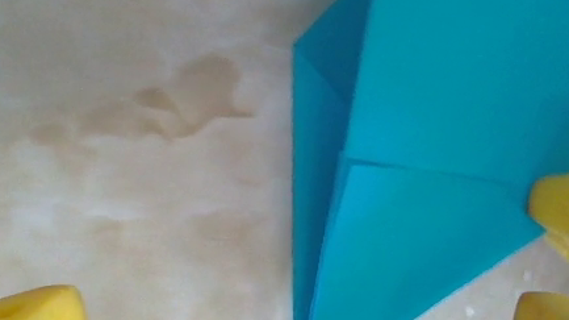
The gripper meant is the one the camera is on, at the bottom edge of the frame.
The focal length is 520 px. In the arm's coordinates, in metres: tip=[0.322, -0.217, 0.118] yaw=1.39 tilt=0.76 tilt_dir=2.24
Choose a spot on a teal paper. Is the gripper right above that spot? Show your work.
Teal paper: at (454, 75)
Spot straight below the gripper: (142, 245)
Error right in the image ≈ 0.096 m
Error up in the image ≈ 0.060 m
Image right, in the arm's axes = (cos(yaw), sin(yaw)) = (cos(1.39), sin(1.39)) = (0.180, 0.984)
Image up, in the arm's axes = (-sin(yaw), cos(yaw)) = (-0.984, 0.180)
Move = error right * image right + error up * image up = 0.096 * (0.180, 0.984) + 0.060 * (-0.984, 0.180) = (-0.042, 0.105) m
Goal = tip + move = (0.322, -0.217) + (-0.042, 0.105) = (0.280, -0.112) m
Length of the move = sqrt((-0.042)^2 + 0.105^2) = 0.113 m
Lined up (within 0.02 m)? 0.113 >= 0.02, so no
